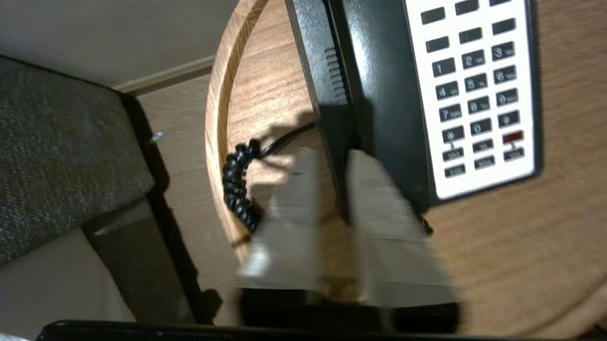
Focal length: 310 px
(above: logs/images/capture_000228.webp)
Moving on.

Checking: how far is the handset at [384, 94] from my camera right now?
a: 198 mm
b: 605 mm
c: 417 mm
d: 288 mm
a

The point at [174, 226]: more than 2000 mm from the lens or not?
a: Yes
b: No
b

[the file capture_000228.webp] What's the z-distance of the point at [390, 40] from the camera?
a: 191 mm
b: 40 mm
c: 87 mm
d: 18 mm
a

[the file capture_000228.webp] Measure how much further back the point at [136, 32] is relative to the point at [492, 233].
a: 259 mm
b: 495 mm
a

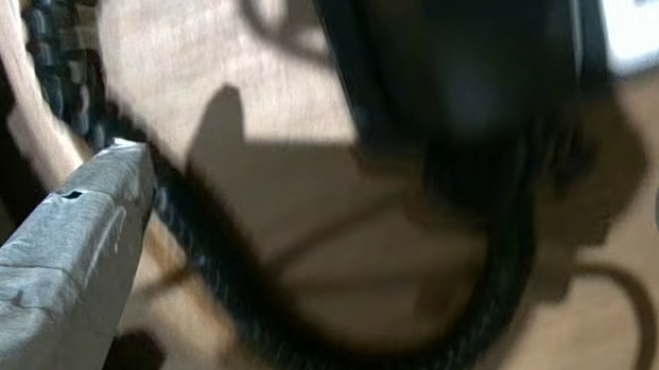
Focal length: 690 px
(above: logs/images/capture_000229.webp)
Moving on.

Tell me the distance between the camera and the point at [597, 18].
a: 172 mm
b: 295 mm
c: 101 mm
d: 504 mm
a

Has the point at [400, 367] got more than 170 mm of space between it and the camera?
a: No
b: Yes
b

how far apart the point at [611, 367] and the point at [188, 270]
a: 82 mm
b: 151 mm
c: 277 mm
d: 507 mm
b

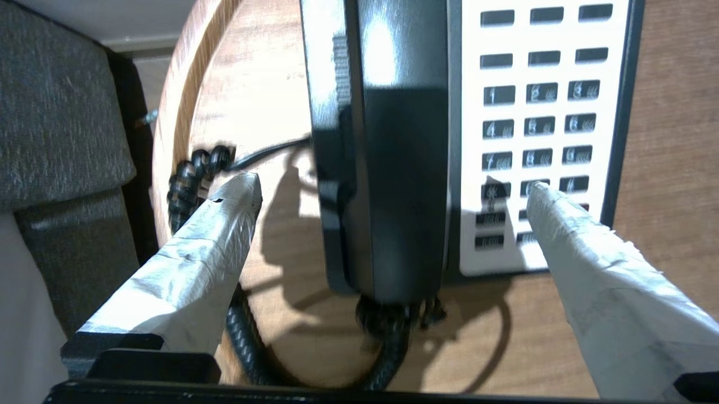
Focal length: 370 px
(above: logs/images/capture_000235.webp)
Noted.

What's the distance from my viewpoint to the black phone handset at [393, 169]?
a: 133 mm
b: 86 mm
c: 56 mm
a

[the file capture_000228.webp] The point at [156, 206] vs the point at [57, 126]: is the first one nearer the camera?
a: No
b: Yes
a

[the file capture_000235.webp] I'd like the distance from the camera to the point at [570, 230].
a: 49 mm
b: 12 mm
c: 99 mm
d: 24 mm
c

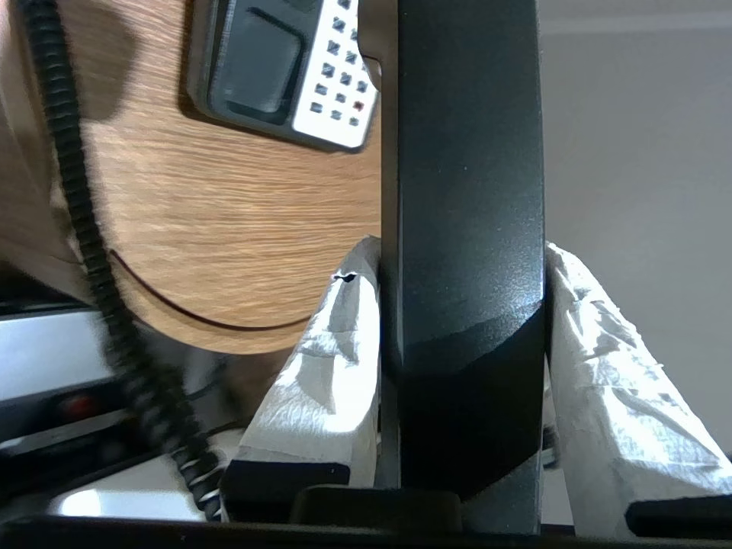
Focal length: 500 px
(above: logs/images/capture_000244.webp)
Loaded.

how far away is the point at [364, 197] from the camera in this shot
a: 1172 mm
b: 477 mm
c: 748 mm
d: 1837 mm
b

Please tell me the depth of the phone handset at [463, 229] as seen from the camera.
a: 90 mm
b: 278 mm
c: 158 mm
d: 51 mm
a

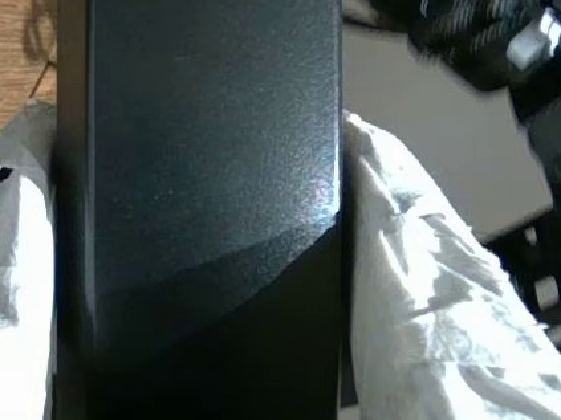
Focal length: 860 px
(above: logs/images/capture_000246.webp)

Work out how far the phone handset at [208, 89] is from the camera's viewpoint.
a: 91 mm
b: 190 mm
a

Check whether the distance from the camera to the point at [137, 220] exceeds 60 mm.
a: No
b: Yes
b

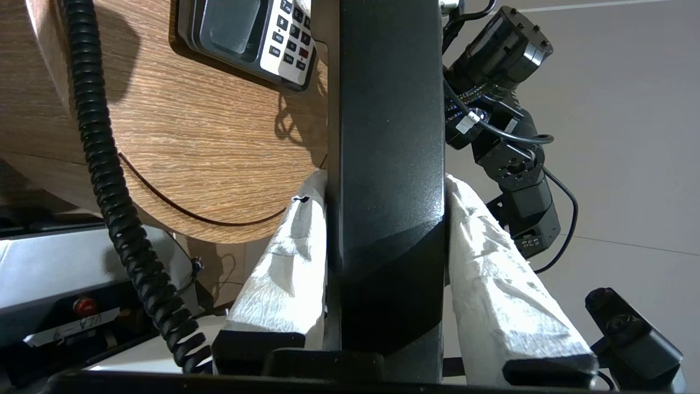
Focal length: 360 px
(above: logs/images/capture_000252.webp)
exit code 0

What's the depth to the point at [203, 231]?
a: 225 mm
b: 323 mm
b

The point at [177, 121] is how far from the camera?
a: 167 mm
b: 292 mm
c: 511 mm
b

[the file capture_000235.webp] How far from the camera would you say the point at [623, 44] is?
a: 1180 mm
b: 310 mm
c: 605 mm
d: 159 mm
d

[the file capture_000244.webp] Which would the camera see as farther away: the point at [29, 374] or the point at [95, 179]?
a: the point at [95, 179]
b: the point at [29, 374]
b

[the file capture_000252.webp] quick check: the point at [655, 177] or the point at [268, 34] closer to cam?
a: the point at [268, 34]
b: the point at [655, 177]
a

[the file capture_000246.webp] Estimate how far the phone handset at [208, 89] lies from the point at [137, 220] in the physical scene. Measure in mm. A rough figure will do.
16 mm

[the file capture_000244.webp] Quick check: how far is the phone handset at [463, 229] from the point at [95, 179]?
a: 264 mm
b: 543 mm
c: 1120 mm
a

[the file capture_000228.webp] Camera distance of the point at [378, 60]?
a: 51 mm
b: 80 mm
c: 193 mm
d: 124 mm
c

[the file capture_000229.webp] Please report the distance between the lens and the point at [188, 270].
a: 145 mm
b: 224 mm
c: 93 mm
b

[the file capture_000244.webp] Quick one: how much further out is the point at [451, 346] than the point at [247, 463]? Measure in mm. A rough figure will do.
27 mm

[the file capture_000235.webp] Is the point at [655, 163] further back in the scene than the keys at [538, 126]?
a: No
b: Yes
b

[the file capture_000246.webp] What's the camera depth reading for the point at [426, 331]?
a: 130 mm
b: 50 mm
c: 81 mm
c

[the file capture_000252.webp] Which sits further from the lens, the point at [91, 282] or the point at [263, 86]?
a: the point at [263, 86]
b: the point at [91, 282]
b

